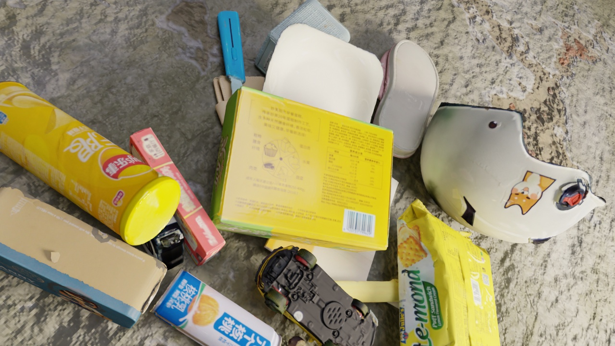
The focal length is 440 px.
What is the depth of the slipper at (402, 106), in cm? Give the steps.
Edges: (412, 41), (398, 157)
Real size parallel to the image plane ≈ 19.9 cm
Size in pixels = √((412 − 398)² + (157 − 41)²) = 117 px
Distance = focal length × real size / size in pixels = 440 × 19.9 / 117 = 74.8 cm
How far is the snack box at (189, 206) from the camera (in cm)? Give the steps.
Edges: (135, 132), (212, 255)
Real size parallel to the image plane ≈ 16.3 cm
Size in pixels = √((212 − 135)² + (255 − 132)²) = 145 px
Distance = focal length × real size / size in pixels = 440 × 16.3 / 145 = 49.5 cm
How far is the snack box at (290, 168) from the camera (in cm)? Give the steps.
Edges: (217, 156), (389, 183)
Real size parallel to the image plane ≈ 21.0 cm
Size in pixels = √((389 − 217)² + (183 − 156)²) = 174 px
Distance = focal length × real size / size in pixels = 440 × 21.0 / 174 = 53.1 cm
